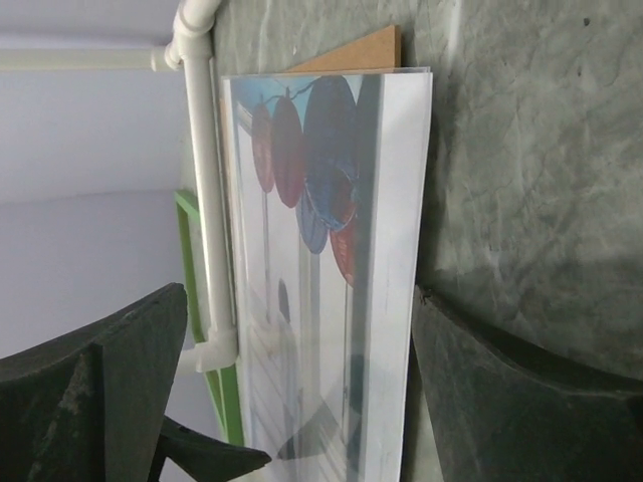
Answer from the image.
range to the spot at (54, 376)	0.08 m.
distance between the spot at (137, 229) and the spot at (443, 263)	1.01 m.
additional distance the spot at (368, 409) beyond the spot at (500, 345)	0.10 m.
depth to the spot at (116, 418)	0.10 m.
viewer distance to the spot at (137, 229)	1.02 m.
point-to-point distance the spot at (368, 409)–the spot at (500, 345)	0.11 m.
